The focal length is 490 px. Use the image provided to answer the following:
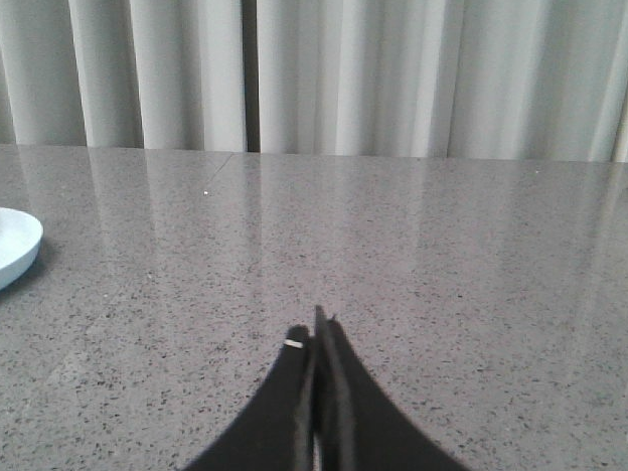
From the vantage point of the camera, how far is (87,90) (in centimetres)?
70.5

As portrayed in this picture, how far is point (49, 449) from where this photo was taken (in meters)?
0.216

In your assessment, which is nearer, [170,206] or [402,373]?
[402,373]

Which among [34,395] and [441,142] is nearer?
[34,395]

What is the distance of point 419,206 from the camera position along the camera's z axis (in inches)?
20.67

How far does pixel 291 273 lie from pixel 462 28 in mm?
483

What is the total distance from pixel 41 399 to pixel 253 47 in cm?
57.0

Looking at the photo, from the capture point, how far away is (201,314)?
0.318 metres

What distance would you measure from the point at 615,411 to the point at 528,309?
94mm

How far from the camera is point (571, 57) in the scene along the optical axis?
0.685 metres

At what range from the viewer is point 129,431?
0.226 metres

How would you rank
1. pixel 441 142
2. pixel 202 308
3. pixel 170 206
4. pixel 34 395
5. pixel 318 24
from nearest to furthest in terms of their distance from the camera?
pixel 34 395 → pixel 202 308 → pixel 170 206 → pixel 318 24 → pixel 441 142

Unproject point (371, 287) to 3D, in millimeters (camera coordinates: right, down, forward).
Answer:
(41, 37, 357)

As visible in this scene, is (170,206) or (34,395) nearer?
(34,395)

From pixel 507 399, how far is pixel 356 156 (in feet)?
1.702

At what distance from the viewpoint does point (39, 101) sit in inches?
28.46

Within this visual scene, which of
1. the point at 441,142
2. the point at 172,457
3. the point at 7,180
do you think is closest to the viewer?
the point at 172,457

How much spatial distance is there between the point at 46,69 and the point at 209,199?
38.3 centimetres

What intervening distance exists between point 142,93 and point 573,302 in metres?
0.618

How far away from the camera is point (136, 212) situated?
19.23 inches

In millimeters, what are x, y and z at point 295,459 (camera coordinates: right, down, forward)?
(-2, 29, 65)

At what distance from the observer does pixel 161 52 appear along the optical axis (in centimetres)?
69.8

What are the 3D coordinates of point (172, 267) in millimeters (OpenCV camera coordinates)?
(-108, 24, 380)
